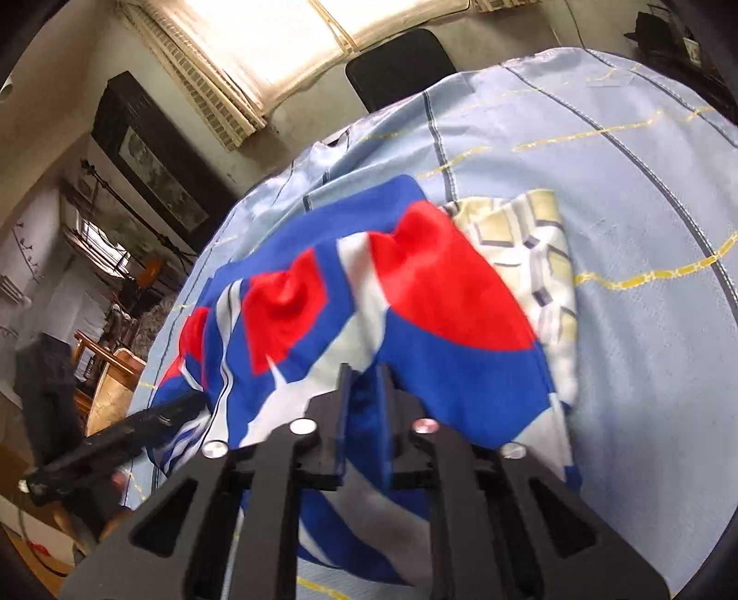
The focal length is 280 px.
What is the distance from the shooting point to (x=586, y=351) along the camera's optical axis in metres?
0.094

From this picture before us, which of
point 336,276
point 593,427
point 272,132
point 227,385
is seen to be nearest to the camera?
point 593,427

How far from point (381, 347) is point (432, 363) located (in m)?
0.024

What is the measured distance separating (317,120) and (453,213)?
1289 millimetres

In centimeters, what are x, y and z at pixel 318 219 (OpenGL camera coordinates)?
(-3.2, 5.6, -18.5)

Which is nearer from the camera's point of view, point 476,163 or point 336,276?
point 336,276

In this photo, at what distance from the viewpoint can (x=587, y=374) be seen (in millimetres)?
89

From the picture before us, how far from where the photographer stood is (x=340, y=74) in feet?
3.063

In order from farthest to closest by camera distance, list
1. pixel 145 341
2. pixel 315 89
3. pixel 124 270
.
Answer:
pixel 124 270 > pixel 145 341 > pixel 315 89

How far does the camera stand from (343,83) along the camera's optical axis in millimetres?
968

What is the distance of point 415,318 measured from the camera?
0.110 m

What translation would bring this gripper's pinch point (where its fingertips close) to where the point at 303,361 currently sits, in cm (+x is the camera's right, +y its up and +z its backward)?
(-3.0, 0.9, -0.2)

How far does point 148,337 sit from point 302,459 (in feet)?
8.793

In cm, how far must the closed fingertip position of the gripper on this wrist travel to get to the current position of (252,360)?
6.7

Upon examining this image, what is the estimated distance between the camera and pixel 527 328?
92mm

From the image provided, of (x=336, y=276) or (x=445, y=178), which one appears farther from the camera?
(x=445, y=178)

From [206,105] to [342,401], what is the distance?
1493 mm

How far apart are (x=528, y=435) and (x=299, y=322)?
11.5 cm

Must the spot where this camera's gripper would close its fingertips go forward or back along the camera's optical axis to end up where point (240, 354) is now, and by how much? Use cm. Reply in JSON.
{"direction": "forward", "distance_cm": 2.8}

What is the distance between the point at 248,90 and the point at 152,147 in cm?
68.3

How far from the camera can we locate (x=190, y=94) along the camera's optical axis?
884 mm

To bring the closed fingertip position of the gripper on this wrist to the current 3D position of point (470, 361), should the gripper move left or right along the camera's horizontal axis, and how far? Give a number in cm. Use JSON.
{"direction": "right", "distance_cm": 3.6}

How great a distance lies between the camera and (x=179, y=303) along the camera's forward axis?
45.6 centimetres

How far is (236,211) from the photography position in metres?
0.585

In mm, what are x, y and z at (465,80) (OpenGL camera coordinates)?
(157, 349, -323)

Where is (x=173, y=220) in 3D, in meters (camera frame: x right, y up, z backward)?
(-1.342, 0.578, -1.596)

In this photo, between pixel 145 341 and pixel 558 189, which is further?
pixel 145 341
